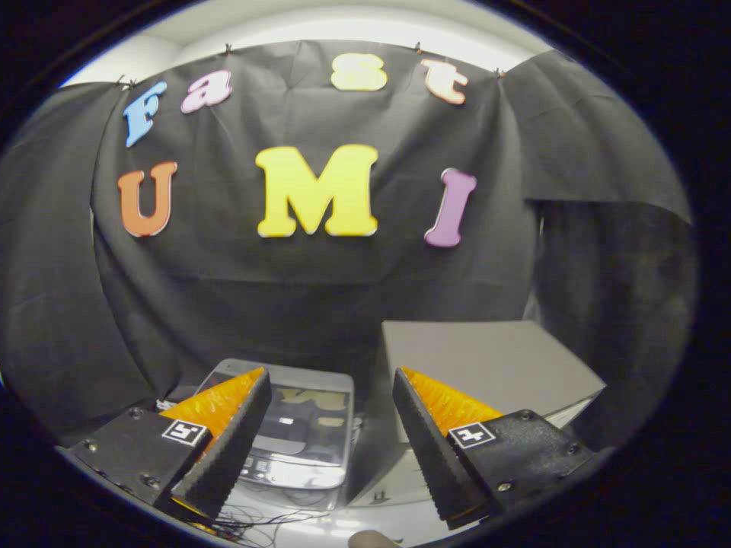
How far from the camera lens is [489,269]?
0.781 metres

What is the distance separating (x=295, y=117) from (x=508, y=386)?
875 mm

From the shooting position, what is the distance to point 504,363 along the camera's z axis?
0.291 m

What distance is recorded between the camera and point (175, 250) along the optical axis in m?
0.648

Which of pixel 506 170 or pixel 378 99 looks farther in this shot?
pixel 506 170

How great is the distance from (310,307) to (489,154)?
883 mm

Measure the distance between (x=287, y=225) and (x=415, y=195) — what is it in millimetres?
399

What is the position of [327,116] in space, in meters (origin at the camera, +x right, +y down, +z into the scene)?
(-0.097, -0.553, 0.589)

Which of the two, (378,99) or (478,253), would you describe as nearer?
(378,99)

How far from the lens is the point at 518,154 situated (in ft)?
2.137

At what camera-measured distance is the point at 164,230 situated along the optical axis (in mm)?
618

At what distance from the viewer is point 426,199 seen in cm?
71.4

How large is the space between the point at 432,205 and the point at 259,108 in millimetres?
667

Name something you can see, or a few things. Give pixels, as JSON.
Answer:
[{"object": "washer", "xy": [301, 427]}]

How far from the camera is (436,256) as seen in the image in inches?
30.52

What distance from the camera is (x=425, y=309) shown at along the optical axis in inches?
32.56

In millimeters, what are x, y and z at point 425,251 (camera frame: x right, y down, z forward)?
(192, -82, 766)
